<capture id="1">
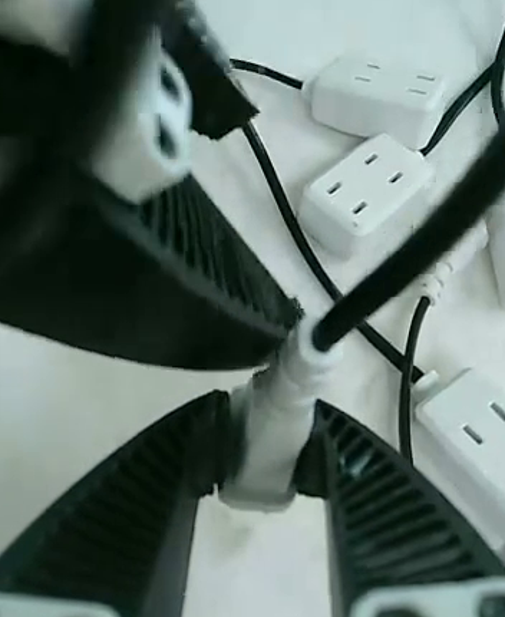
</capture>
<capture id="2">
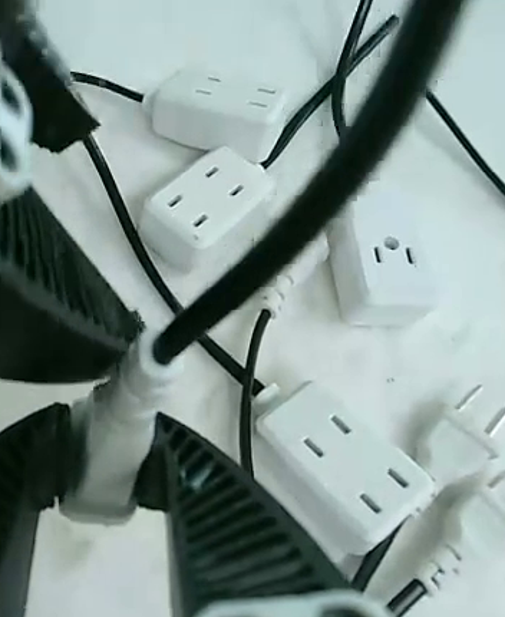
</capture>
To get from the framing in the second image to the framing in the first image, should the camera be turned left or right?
Left
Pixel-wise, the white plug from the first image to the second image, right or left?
Left
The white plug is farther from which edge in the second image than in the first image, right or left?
Right
